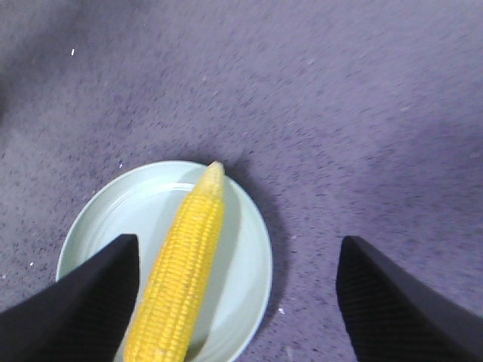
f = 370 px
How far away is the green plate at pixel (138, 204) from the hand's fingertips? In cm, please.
26.8

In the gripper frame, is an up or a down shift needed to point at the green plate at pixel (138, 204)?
down

